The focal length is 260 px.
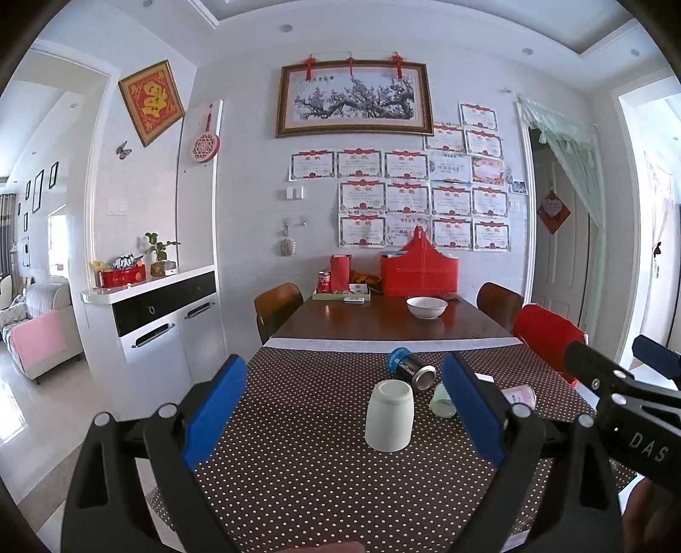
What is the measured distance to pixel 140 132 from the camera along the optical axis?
1120mm

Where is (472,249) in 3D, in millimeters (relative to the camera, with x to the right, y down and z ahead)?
(821, -209, 1495)

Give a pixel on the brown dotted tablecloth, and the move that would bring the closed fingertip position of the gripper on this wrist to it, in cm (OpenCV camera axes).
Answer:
[297, 476], offset (-6.5, 25.1, 17.4)

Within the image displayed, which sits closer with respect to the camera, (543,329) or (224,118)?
(543,329)

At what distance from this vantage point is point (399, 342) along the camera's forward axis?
0.786 m

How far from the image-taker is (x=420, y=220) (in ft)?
4.944

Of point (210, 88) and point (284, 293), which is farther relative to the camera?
point (210, 88)

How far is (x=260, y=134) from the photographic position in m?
1.526

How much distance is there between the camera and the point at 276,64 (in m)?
1.434

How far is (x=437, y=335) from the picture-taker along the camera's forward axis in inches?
32.65

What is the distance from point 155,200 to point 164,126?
1.910 ft

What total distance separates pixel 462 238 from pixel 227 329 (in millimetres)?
1712

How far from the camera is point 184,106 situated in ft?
4.913

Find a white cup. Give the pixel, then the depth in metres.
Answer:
[390, 415], 0.348 metres

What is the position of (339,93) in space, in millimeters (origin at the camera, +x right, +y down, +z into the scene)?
(-16, -1271, 1432)

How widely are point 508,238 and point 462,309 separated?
75.6 centimetres

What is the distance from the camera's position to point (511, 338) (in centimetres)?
74.3

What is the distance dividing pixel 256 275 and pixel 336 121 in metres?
1.151

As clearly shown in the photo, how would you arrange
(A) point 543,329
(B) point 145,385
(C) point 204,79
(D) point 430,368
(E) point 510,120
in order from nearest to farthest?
(D) point 430,368
(A) point 543,329
(B) point 145,385
(E) point 510,120
(C) point 204,79
